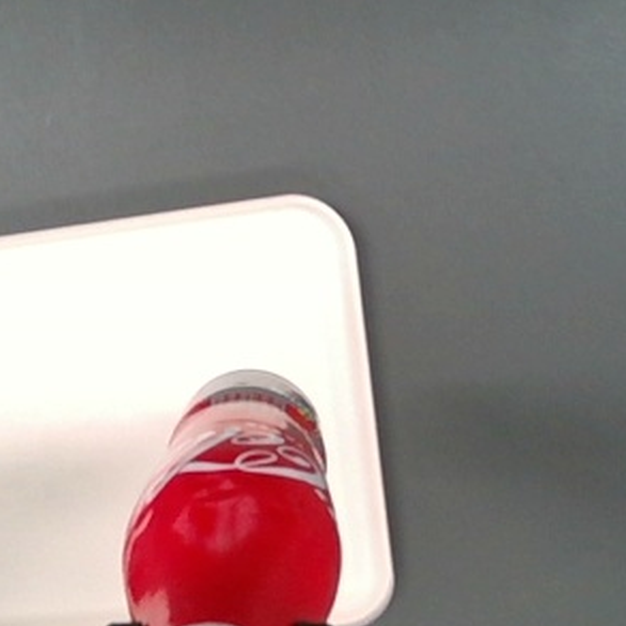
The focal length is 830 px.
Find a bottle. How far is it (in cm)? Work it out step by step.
Position in the image: (233, 541)
Opposite edges: (130, 608), (326, 619)
Apparent size = √((326 − 130)² + (619 − 608)²) = 196 px
Physical size ≈ 4.0 cm
Depth = focal length × physical size / apparent size = 830 × 4.0 / 196 = 16.9 cm
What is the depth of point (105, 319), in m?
0.503
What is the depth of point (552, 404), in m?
0.490
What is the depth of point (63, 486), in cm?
52.7
